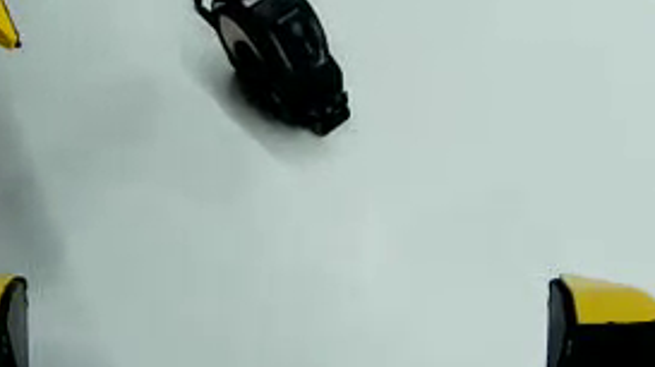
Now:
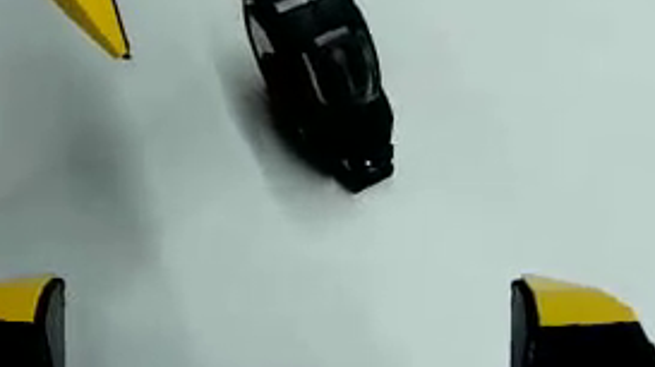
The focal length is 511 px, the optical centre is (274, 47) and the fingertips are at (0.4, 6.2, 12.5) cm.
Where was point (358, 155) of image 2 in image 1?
[321, 105]
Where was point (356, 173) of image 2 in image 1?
[322, 119]
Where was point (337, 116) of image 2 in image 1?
[300, 78]
